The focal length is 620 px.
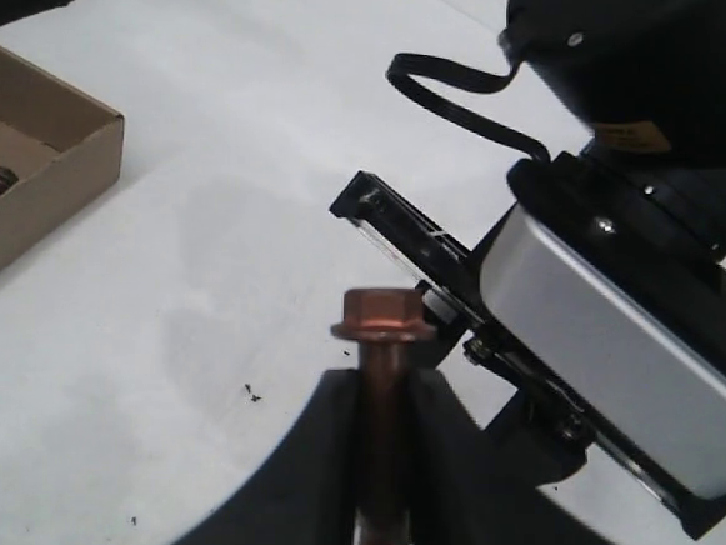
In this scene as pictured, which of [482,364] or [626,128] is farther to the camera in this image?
[482,364]

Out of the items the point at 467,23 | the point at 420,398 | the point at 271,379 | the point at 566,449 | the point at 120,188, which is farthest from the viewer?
the point at 467,23

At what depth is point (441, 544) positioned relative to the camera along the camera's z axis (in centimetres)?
7.2

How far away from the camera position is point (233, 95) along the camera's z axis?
1.548ft

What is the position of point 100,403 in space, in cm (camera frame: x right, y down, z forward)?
(-12.1, 6.0, 29.2)

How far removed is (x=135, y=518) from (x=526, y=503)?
0.235 m

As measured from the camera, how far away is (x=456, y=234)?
0.457 m

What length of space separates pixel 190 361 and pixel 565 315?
0.724 feet

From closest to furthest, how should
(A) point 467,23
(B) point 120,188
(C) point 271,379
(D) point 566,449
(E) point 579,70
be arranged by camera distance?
(E) point 579,70, (D) point 566,449, (C) point 271,379, (B) point 120,188, (A) point 467,23

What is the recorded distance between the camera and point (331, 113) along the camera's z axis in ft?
1.644

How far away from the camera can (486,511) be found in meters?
0.072

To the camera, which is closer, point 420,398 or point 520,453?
point 420,398

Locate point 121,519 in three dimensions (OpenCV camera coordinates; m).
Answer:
(-0.100, 0.102, 0.265)

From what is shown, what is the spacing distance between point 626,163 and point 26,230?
28.0 centimetres

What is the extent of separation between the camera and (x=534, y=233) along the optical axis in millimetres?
148

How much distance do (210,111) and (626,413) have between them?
14.89 inches

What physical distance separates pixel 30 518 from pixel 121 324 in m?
0.097

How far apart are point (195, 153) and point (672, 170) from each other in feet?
1.064

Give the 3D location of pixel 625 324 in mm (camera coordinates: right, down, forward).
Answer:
(61, 12, 144)

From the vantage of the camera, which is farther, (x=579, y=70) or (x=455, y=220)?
(x=455, y=220)

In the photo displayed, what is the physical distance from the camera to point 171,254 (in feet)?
1.175

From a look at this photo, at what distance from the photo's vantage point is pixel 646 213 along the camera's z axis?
0.168 meters

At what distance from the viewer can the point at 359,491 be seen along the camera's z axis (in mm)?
107
